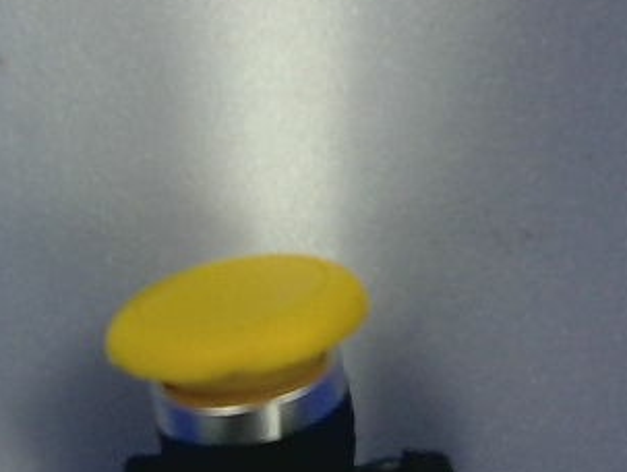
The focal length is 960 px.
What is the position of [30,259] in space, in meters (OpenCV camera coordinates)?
(-0.050, 0.004, 0.165)

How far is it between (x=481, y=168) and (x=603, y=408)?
0.163ft

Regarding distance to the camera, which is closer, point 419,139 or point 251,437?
point 251,437

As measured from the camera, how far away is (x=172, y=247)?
0.553 ft

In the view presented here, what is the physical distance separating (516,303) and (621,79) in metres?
0.043

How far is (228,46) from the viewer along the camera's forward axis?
0.535 ft

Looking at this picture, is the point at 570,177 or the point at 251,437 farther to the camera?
the point at 570,177

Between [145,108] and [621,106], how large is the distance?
0.083 meters

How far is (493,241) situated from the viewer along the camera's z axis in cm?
17.5

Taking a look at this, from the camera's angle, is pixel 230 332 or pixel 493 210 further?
pixel 493 210

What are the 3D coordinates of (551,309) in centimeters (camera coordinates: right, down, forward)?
(4.2, 1.3, 17.9)

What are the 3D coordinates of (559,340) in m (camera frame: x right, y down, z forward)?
(0.044, 0.018, 0.180)

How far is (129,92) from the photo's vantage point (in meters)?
0.163

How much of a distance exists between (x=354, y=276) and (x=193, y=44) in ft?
0.163

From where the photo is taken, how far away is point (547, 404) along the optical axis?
182 millimetres

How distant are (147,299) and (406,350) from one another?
4.9 centimetres

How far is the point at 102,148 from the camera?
0.164 meters

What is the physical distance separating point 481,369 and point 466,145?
0.041 meters

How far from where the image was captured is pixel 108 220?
0.166 meters

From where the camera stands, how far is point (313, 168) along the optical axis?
0.169m

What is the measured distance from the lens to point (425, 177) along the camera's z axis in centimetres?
17.2
